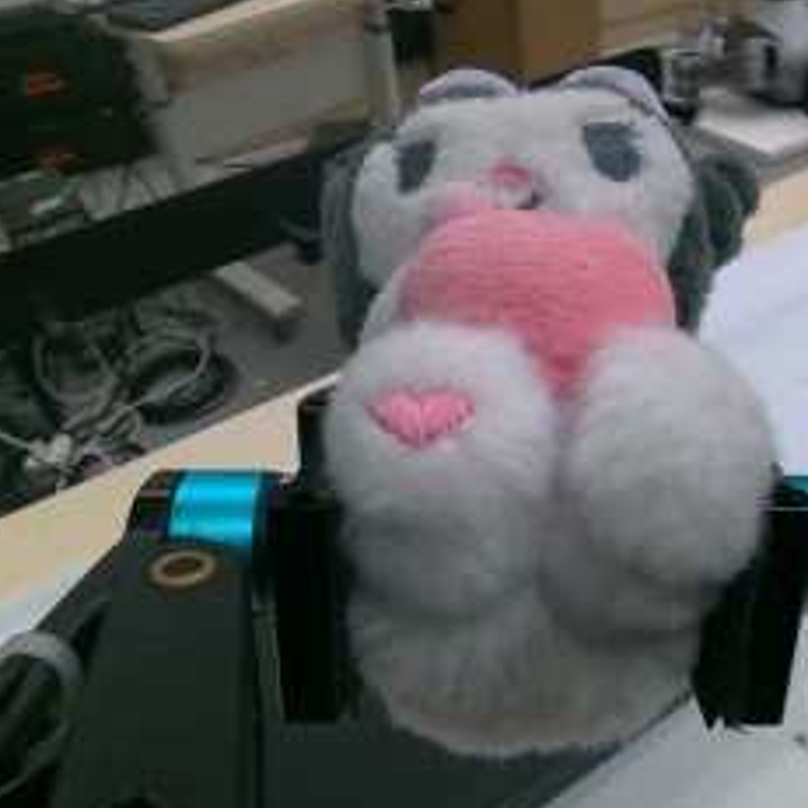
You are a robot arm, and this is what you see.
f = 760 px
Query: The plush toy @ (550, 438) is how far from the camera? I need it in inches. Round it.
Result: 3 inches
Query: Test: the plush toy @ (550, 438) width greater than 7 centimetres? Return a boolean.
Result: False
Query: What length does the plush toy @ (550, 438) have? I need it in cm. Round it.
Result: 7 centimetres
